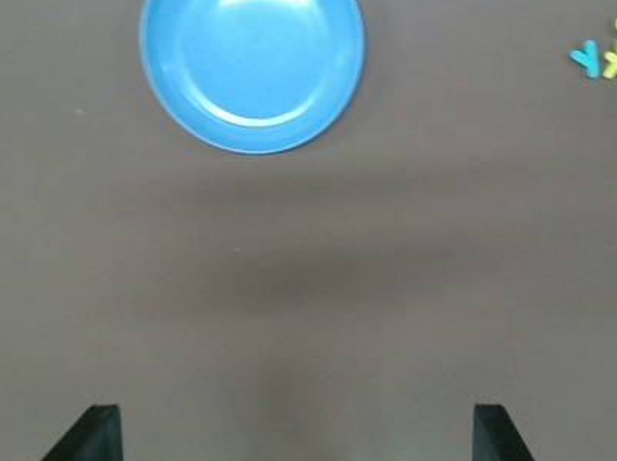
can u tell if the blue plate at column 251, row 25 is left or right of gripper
left
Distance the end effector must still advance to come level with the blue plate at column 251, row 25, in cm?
about 39.6 cm
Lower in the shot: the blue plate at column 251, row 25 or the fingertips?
the fingertips
